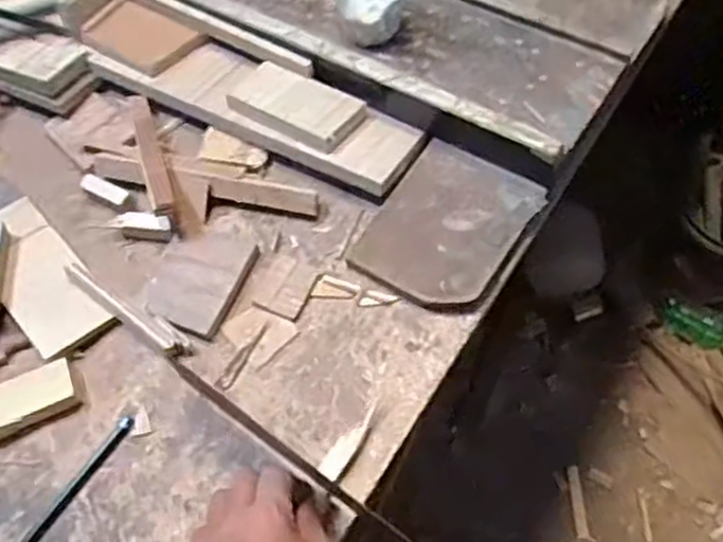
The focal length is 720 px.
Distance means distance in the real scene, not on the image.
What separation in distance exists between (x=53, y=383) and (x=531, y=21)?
1.662 feet

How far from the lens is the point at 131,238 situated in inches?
23.85

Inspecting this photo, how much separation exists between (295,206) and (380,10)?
190mm

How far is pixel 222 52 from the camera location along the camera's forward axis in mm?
680

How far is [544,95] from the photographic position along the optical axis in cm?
61.8

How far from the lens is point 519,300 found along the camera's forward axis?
129.6 centimetres

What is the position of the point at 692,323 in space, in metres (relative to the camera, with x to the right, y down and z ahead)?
(0.565, 0.089, 1.234)

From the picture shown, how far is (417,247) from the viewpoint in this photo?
0.576 meters

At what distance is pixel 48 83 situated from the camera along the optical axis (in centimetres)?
65.1

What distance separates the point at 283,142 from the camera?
619 millimetres

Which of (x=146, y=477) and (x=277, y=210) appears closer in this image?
(x=146, y=477)

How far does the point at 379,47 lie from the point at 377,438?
35.3 centimetres

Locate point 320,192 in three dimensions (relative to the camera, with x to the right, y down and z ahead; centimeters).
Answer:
(-3.5, -6.8, 62.1)

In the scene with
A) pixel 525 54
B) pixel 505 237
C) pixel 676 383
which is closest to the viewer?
pixel 505 237

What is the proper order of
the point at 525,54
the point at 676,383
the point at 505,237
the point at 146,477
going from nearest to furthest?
1. the point at 146,477
2. the point at 505,237
3. the point at 525,54
4. the point at 676,383

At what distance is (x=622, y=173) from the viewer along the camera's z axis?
1.280 meters

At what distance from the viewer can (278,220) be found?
612mm

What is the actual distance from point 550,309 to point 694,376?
257mm

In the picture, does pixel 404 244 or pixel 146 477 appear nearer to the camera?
pixel 146 477

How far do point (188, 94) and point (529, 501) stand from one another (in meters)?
0.858

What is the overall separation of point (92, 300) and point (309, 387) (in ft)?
0.612

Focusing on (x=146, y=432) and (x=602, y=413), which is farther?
(x=602, y=413)

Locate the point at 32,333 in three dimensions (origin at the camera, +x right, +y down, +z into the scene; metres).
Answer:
(-0.251, 0.048, 0.553)
